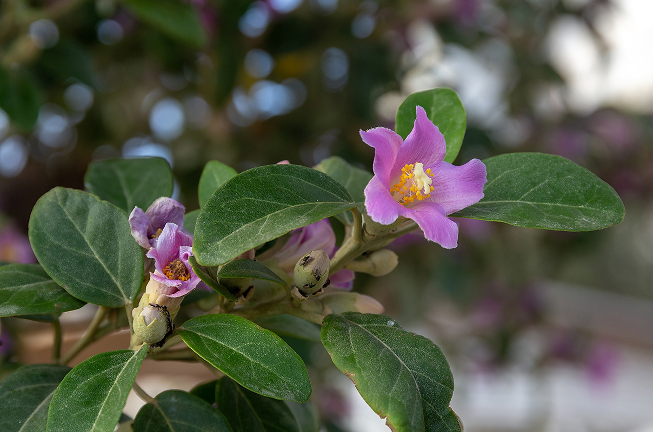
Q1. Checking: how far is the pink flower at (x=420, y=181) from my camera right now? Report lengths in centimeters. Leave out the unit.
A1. 28.7

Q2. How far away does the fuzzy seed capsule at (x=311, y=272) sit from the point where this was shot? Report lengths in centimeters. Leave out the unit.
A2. 27.9

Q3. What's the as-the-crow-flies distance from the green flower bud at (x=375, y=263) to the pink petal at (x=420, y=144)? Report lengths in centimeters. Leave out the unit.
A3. 5.5

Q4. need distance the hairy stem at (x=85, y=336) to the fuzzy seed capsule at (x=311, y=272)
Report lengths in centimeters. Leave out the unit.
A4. 11.8

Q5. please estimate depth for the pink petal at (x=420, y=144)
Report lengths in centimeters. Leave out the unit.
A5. 29.5

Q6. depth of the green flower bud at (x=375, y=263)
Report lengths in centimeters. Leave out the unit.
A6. 31.3

